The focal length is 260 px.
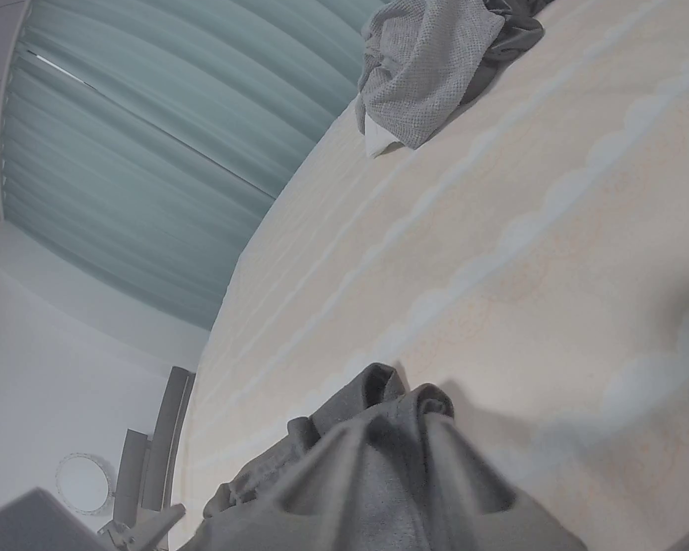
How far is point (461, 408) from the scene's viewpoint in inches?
3.26

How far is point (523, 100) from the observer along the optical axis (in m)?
0.124

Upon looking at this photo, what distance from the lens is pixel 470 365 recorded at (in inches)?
3.48

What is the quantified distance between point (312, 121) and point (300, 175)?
56.9cm

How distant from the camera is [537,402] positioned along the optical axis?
61 mm

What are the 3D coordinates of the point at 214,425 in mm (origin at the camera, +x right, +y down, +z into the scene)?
(-231, 251, 386)

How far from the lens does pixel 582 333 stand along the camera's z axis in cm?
5.8

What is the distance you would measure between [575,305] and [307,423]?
0.140 meters

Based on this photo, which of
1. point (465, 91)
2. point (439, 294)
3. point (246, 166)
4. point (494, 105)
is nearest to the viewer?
point (439, 294)

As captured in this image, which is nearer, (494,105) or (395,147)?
(494,105)

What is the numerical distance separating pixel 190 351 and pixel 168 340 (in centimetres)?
22.1

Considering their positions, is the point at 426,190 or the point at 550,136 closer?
the point at 550,136

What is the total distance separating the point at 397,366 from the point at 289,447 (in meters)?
0.081

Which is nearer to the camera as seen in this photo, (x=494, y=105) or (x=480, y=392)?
(x=480, y=392)

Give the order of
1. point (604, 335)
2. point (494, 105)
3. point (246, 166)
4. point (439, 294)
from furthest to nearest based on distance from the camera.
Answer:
point (246, 166)
point (494, 105)
point (439, 294)
point (604, 335)

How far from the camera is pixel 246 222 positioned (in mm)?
1655

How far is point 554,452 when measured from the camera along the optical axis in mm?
49

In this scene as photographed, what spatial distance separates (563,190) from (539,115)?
0.065 metres

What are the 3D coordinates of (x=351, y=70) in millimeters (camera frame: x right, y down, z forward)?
(0, -1006, 1080)

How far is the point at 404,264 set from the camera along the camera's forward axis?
0.153 metres

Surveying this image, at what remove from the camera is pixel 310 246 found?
332 mm

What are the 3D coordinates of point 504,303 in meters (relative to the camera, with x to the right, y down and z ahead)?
(0.062, 0.010, 0.087)

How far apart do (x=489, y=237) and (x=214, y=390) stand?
577 mm
